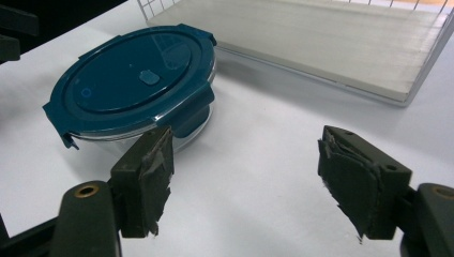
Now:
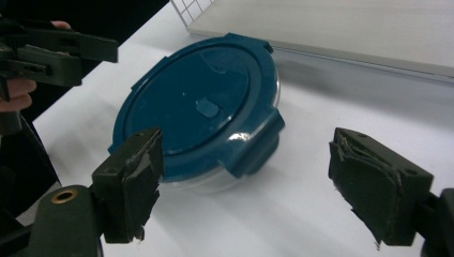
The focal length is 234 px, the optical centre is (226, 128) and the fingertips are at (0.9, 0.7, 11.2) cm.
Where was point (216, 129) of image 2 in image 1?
[154, 94]
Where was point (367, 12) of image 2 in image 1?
[300, 31]
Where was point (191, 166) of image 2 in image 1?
[125, 121]
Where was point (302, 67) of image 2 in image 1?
[243, 68]
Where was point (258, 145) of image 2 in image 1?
[189, 109]
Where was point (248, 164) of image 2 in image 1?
[178, 125]
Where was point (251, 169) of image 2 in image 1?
[179, 131]
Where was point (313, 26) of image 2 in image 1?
[256, 35]
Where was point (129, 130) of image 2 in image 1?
[69, 91]
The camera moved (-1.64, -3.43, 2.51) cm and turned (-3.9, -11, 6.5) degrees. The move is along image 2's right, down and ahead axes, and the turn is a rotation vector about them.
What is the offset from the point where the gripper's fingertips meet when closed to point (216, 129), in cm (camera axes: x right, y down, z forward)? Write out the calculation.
Match in image 1: (154, 94)
Lens distortion: small
Corrected for the turn = (154, 94) rotated by (3.9, 11, -6.5) degrees = (196, 85)
Disparity in y = 85 - 129 = -44 px
Pixels from centre = 85 - 128 = -43 px
Depth = (focal length * move down - pixels from centre * move ahead) / disparity = (234 * (-3.43) - (-43) * 2.51) / (-44) = (-802.62 - (-107.93)) / (-44) = -694.69 / (-44) = 15.8 cm
Right of the camera = (x - centre x) * depth / focal length = (216 - 226) * 15.8 / 234 = -0.7 cm
Down from the camera = (y - centre y) * depth / focal length = (129 - 128) * 15.8 / 234 = 0.1 cm
Offset = (right, down, depth) - fingertips = (-0.7, 0.1, 15.8) - (0.9, 0.7, 11.2) = (-1.6, -0.6, 4.6) cm
Between the fingers? no
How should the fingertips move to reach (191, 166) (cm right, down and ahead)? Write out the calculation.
Match in image 1: (125, 121)
Lens distortion: small
Corrected for the turn = (125, 121) rotated by (3.9, 11, -6.5) degrees = (174, 114)
Disparity in y = 114 - 166 = -52 px
Pixels from centre = 114 - 128 = -14 px
Depth = (focal length * move down - pixels from centre * move ahead) / disparity = (234 * (-3.43) - (-14) * 2.51) / (-52) = (-802.62 - (-35.14)) / (-52) = -767.48 / (-52) = 14.8 cm
Right of the camera = (x - centre x) * depth / focal length = (191 - 226) * 14.8 / 234 = -2.2 cm
Down from the camera = (y - centre y) * depth / focal length = (166 - 128) * 14.8 / 234 = 2.4 cm
Offset = (right, down, depth) - fingertips = (-2.2, 2.4, 14.8) - (0.9, 0.7, 11.2) = (-3.1, 1.7, 3.6) cm
Between the fingers? no
